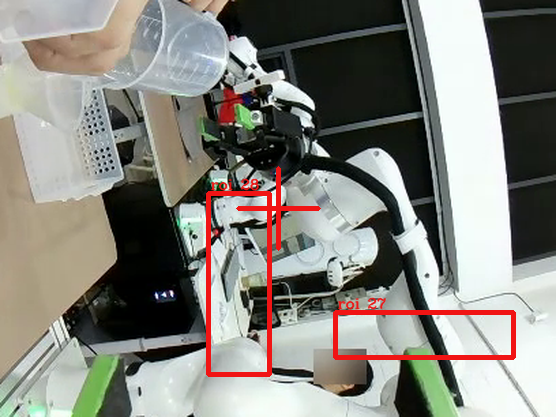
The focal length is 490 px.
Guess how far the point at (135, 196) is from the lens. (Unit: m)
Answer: about 2.09 m
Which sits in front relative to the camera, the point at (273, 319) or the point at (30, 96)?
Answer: the point at (30, 96)
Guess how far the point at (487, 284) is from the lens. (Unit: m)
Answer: about 4.80 m
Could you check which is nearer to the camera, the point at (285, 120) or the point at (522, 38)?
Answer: the point at (285, 120)
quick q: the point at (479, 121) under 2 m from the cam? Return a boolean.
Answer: false
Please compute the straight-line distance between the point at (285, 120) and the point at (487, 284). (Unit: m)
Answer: about 4.79 m
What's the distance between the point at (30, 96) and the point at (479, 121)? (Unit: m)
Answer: about 4.62 m
